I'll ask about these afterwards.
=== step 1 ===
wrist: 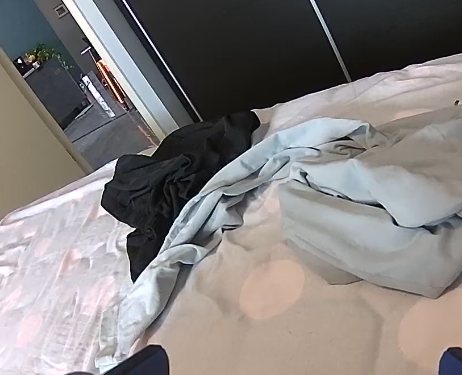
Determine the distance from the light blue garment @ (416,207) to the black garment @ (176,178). Roughly 38.3 cm.
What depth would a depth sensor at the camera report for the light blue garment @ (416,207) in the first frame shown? It's roughly 32.0 cm from the lens.
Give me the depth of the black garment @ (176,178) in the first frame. It's 62.7 cm away.
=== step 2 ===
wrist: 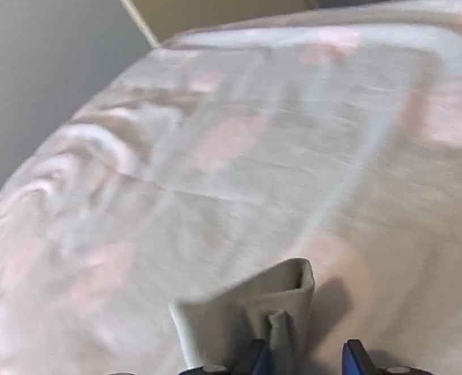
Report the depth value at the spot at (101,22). Maybe 146.5 cm.
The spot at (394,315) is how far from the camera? That's 16.3 cm.
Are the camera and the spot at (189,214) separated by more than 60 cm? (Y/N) N
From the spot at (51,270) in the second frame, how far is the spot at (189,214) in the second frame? I'd say 16.7 cm.
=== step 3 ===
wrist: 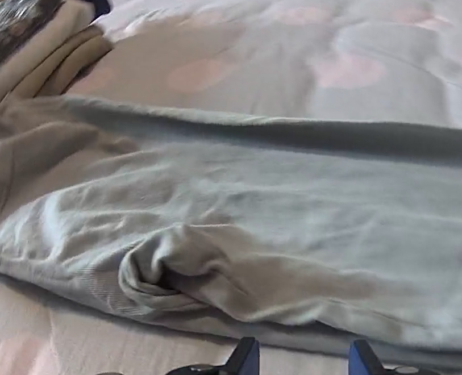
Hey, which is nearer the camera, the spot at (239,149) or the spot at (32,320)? The closer one is the spot at (32,320).
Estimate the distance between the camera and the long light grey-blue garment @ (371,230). It's 23.5 cm away.
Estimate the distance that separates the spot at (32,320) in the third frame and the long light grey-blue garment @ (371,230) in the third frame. I get 21.9 cm.
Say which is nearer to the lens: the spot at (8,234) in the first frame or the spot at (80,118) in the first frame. Looks like the spot at (8,234) in the first frame.
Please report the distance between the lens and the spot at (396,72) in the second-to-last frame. 30.5 cm.
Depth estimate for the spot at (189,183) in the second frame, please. About 33.8 cm from the camera.
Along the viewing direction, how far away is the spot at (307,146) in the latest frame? That's 29.4 cm.
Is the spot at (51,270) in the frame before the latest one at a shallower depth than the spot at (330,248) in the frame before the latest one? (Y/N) N
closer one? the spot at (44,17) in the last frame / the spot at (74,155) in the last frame The spot at (74,155) in the last frame, it seems.
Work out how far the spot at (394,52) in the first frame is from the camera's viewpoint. It's 146.5 cm away.
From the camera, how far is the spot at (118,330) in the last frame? Its depth is about 22.5 cm.
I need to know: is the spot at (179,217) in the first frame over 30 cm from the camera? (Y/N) Y
